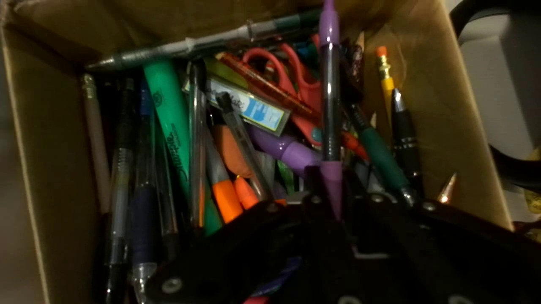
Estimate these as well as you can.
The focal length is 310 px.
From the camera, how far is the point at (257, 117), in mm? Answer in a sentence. The point at (257, 117) has a depth from the camera of 183mm.
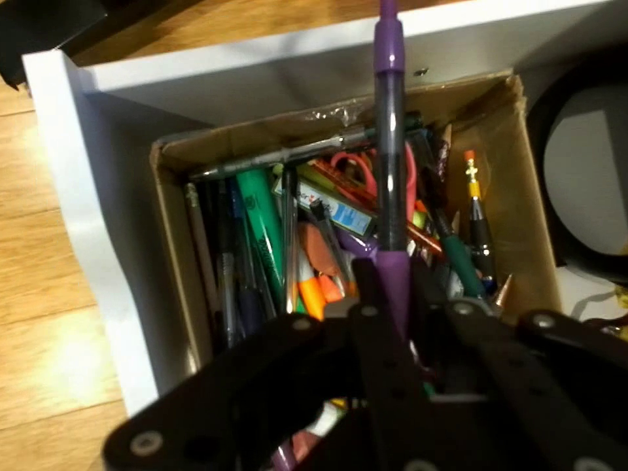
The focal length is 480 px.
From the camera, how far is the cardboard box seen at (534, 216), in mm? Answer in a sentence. The cardboard box seen at (534, 216) has a depth from the camera of 273mm.
